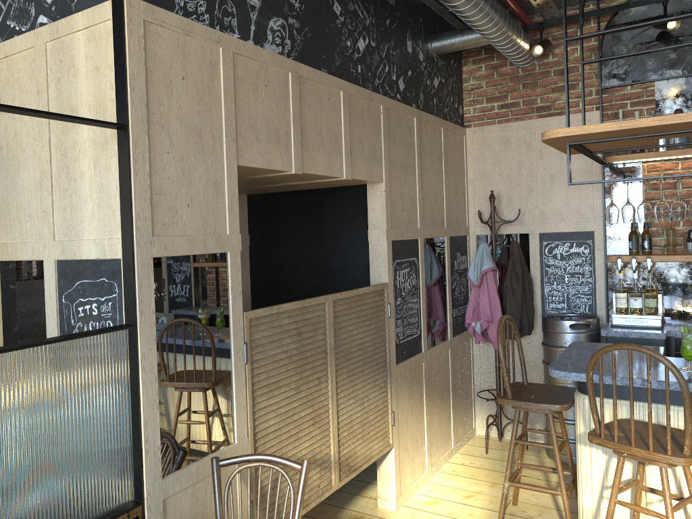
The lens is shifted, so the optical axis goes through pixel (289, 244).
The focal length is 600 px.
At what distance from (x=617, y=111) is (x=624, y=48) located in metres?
0.44

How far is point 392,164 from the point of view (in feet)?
12.1

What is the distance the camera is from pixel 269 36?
2672 millimetres

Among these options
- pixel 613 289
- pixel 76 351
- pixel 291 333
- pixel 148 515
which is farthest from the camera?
pixel 613 289

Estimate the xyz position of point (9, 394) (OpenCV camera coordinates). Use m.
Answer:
(-0.78, 0.42, 1.66)

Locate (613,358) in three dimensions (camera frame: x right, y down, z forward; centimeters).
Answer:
(139, 49, 256)

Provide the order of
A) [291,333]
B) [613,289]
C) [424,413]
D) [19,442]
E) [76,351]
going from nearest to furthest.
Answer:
[19,442] < [76,351] < [291,333] < [424,413] < [613,289]

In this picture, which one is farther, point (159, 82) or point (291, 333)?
point (291, 333)

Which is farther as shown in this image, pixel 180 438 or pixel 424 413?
pixel 424 413

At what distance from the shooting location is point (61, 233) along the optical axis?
2222mm

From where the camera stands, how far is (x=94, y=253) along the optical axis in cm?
211

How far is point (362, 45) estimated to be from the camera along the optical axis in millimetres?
3429

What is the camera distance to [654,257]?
404cm

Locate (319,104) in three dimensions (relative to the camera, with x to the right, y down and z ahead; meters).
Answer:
(0.15, -0.70, 3.00)

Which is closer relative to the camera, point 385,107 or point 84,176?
point 84,176

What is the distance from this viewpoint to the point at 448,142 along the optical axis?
14.9 feet

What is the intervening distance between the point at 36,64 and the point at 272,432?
1.79 meters

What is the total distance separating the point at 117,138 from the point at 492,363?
385 centimetres

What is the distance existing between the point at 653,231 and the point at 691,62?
116 cm

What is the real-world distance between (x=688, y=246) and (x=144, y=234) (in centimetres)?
370

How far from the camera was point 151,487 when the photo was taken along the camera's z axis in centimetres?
202

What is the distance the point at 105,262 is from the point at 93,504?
79cm

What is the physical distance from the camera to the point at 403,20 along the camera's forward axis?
393cm
